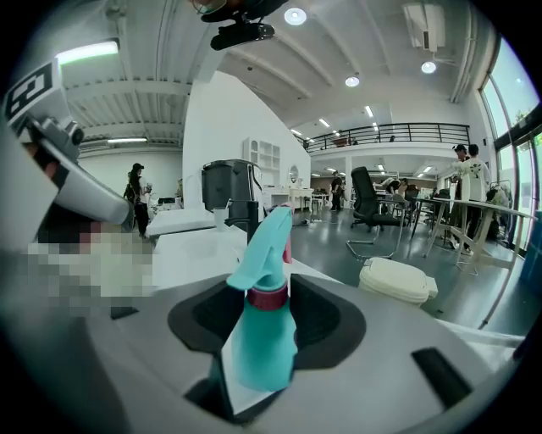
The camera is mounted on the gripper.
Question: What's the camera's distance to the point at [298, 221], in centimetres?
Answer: Approx. 274.7 cm

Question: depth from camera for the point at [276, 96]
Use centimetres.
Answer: Approx. 483.8 cm

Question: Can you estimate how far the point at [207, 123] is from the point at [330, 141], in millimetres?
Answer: Approx. 5851 mm

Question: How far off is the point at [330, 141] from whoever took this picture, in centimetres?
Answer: Approx. 533.6 cm

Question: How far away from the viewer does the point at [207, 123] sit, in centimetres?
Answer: Approx. 147.2 cm

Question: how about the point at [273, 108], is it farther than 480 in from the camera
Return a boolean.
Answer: False

